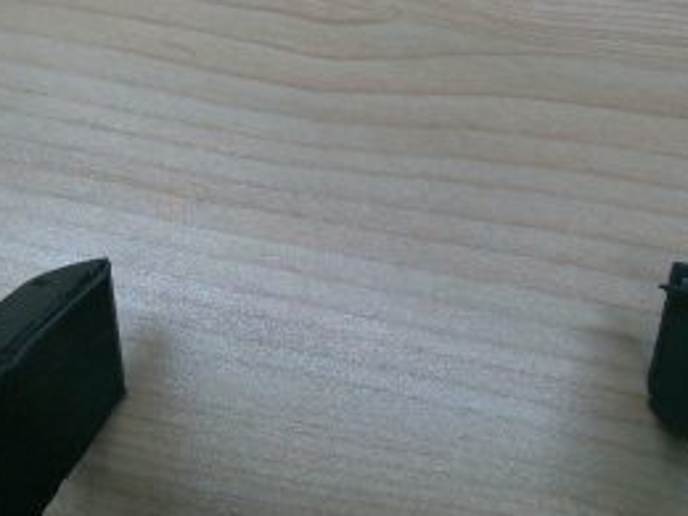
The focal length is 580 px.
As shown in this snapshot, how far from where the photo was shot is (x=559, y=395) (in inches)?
3.85

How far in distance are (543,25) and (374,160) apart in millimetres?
51

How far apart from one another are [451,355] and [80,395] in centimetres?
5.9

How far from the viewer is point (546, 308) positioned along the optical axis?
0.103m

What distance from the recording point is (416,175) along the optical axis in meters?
0.112

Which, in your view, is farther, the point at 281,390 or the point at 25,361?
the point at 281,390

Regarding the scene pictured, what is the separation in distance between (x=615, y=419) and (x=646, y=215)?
3.9cm

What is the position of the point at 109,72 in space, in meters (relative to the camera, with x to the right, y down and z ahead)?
(-0.050, -0.040, 0.121)

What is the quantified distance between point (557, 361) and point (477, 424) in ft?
0.059

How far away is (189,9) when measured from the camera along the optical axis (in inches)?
4.99

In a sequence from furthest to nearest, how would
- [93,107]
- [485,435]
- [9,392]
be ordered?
[93,107] > [485,435] > [9,392]

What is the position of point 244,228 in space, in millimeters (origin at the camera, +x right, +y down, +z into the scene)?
(-19, -6, 108)

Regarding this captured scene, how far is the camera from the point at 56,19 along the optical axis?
126mm

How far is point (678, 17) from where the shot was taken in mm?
126

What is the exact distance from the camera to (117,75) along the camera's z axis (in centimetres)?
12.0

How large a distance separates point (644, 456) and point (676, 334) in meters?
0.027

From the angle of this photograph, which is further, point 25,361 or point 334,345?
point 334,345

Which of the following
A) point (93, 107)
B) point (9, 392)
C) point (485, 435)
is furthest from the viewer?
point (93, 107)

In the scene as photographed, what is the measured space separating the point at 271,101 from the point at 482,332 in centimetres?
6.2

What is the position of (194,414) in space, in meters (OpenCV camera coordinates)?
(-0.025, 0.026, 0.096)

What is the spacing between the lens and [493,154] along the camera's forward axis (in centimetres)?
11.4

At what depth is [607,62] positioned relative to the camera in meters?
0.122
